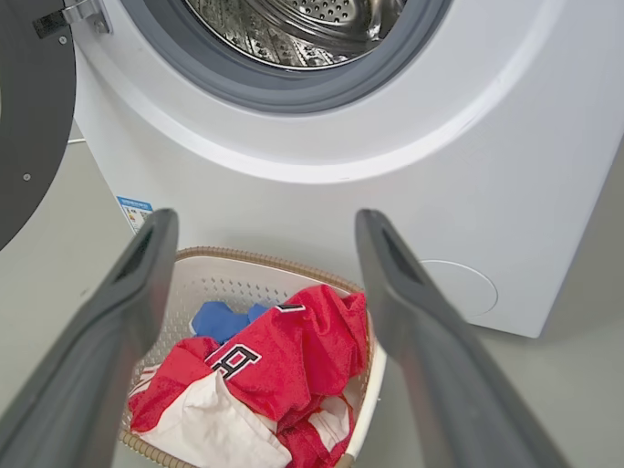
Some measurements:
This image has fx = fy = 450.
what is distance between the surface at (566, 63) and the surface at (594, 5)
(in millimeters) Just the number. 43
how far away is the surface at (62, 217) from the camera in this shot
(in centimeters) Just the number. 89.3
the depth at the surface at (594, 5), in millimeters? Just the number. 311
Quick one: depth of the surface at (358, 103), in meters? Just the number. 0.444
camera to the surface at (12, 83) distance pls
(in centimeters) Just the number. 41.1
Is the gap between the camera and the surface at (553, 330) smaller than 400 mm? no
